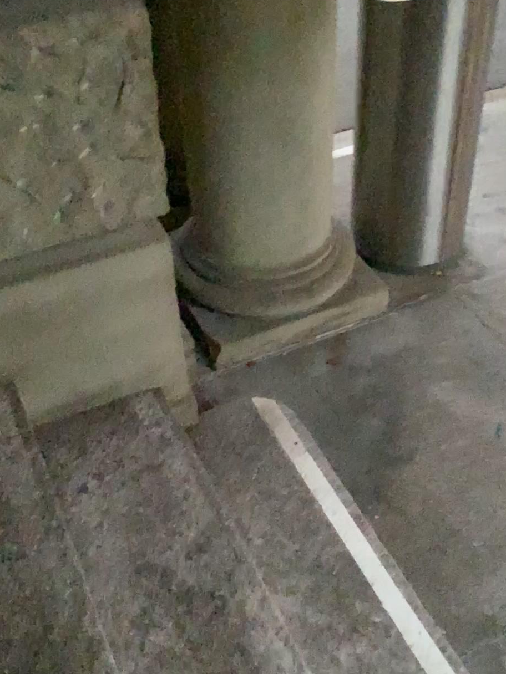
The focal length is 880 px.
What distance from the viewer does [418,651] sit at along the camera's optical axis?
5.72 feet

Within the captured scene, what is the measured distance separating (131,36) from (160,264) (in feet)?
1.70

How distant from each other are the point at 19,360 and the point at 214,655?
28.0 inches

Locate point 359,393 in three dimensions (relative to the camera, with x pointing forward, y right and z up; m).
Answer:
(2.47, 0.30, -0.16)

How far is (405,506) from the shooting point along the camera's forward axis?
2193 millimetres

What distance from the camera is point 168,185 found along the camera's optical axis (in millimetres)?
2414

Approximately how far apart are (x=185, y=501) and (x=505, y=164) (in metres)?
2.10

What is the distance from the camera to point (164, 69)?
7.62ft

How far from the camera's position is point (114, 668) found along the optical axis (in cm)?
153

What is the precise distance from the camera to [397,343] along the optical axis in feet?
8.57

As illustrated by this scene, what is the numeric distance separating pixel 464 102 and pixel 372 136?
280 mm

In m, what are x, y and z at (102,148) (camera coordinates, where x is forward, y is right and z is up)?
(1.60, -0.28, 0.35)

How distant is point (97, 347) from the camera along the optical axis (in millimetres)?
1916

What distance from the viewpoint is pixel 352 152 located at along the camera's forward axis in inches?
102

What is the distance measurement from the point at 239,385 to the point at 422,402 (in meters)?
0.51

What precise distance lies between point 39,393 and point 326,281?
1.00m

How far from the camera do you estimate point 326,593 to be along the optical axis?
1.85 meters

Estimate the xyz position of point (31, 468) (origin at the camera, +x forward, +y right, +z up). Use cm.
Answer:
(173, -43, -26)
